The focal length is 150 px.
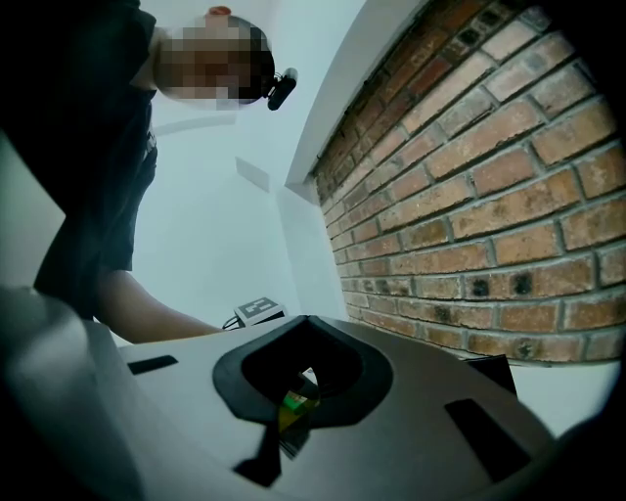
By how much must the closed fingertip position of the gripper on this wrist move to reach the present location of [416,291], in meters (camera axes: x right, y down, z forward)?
(0.264, 0.057, 0.195)

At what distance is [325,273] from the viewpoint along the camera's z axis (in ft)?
2.113

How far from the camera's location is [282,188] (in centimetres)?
68.1

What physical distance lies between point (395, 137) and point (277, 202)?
0.530 meters

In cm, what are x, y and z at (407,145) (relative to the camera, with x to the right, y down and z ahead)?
(21.7, -22.5, 25.4)

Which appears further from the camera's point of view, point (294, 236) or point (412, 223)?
point (294, 236)

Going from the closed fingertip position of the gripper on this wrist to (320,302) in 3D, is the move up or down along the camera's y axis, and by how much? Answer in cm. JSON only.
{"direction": "down", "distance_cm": 19.5}

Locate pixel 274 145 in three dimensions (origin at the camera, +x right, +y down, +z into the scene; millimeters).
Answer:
(-195, -546, 692)

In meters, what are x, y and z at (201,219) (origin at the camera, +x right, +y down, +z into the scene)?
(-0.585, -0.141, 0.673)

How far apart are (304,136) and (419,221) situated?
1.384 ft

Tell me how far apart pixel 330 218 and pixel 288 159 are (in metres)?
0.309

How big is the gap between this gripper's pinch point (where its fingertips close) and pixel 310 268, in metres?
0.528

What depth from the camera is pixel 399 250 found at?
0.338m

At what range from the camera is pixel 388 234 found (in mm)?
363

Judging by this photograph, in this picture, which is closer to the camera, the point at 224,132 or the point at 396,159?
the point at 396,159

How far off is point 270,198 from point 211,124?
82.5 cm

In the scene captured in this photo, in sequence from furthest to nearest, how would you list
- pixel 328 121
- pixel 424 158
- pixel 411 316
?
pixel 328 121 > pixel 411 316 > pixel 424 158

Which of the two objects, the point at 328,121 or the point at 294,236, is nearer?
the point at 328,121

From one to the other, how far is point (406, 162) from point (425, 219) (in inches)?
5.33

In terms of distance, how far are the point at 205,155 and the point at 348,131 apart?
2.936 ft

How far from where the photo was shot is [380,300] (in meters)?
0.421

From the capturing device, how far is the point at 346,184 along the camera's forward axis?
0.488 meters

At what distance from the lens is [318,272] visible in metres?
0.637

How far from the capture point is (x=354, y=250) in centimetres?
51.5

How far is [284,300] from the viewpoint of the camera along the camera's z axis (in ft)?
2.364

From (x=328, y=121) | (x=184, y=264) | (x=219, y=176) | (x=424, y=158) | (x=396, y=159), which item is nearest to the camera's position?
(x=424, y=158)

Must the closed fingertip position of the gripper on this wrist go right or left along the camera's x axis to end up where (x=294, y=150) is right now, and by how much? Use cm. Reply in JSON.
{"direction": "left", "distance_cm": 4.8}
